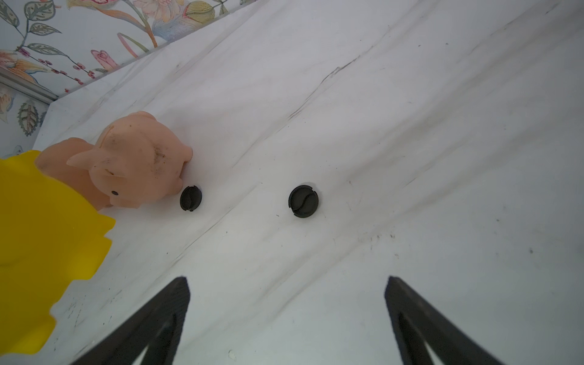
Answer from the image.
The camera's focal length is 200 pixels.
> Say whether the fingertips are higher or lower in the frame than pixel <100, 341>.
Higher.
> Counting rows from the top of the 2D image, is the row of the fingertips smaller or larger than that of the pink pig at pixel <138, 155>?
Larger.
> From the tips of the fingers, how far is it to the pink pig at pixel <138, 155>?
24.8 centimeters.
